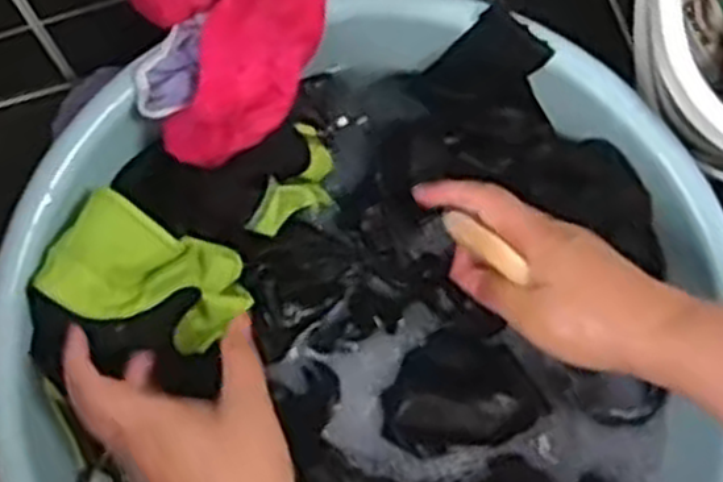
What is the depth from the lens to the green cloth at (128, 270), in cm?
64.6
